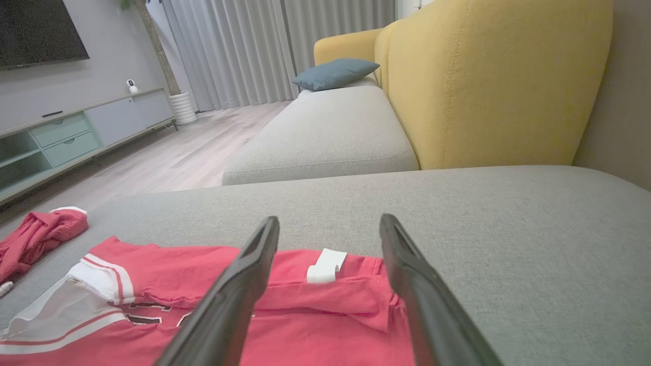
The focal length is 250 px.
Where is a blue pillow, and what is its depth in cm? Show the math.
Position in the image: (342, 71)
Opposite edges: (298, 86), (373, 62)
Size in the image = sqrt((373 - 298)^2 + (86 - 62)^2) = 79 px
Physical size ≈ 53.2 cm
Depth = focal length * physical size / size in the image = 250 * 53.2 / 79 = 168.4 cm
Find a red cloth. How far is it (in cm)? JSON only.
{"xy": [46, 229], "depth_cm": 40.3}
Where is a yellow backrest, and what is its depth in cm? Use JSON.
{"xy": [494, 64], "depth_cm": 44.5}
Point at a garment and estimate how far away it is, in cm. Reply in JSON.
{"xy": [333, 323], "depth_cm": 21.7}
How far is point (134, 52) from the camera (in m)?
2.752
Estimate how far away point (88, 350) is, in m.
0.223
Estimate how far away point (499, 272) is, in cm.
24.2
